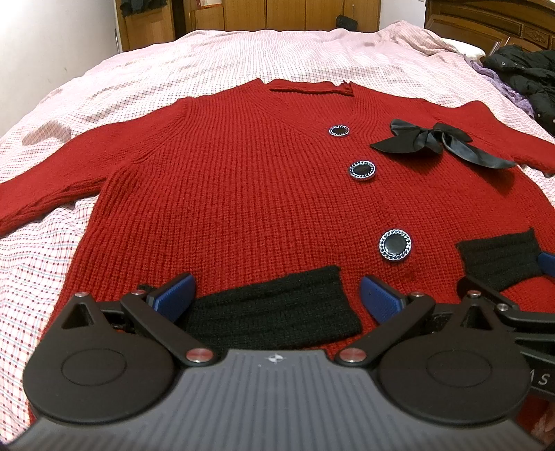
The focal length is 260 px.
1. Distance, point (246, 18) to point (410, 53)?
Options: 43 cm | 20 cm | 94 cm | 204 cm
204 cm
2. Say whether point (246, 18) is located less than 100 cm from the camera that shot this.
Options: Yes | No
No
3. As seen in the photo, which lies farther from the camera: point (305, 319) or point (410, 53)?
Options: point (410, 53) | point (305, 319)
point (410, 53)
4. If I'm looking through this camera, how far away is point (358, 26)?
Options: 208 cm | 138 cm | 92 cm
208 cm
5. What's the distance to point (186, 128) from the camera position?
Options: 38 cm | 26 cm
26 cm
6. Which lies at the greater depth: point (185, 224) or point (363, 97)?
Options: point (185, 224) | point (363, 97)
point (363, 97)
